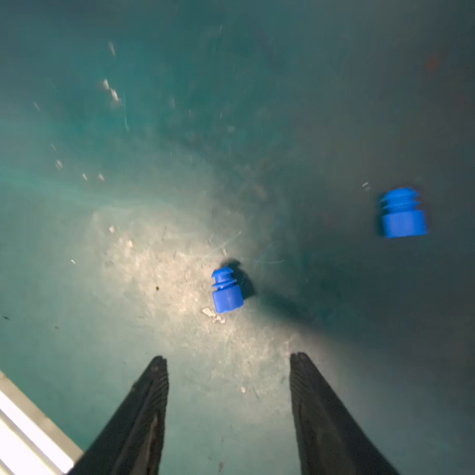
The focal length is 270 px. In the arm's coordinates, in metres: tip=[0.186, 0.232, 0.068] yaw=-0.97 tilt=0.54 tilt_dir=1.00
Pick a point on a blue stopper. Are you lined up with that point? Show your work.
Blue stopper: pixel (226, 289)
Going straight down, the gripper lands at: (247, 321)
Error right in the image ≈ -0.009 m
Error up in the image ≈ 0.018 m
Image right, in the arm's axes = (cos(yaw), sin(yaw)) = (cos(-0.97), sin(-0.97)) = (0.565, -0.825)
Image up, in the arm's axes = (-sin(yaw), cos(yaw)) = (0.825, 0.565)
Move = error right × image right + error up × image up = -0.009 × (0.565, -0.825) + 0.018 × (0.825, 0.565) = (0.010, 0.018) m
Goal = tip + move = (0.186, 0.232) + (0.010, 0.018) = (0.196, 0.250) m
Distance to move = √(0.010² + 0.018²) = 0.021 m
Lined up (within 0.02 m)? 0.021 ≥ 0.02, so no
